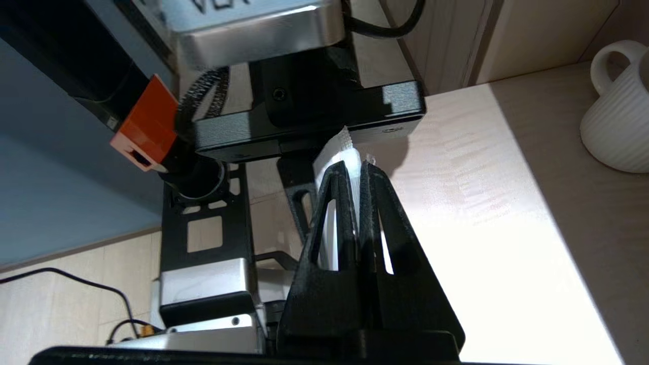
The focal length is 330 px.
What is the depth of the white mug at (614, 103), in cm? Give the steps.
Actual size ≈ 12.0 cm
Edges: (614, 43), (614, 168)
Size in pixels = 168 - 43 = 125 px
Depth = focal length * actual size / size in pixels = 330 * 12.0 / 125 = 31.7 cm
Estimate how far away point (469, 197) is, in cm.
34.6
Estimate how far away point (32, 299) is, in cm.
125.4
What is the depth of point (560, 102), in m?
0.371
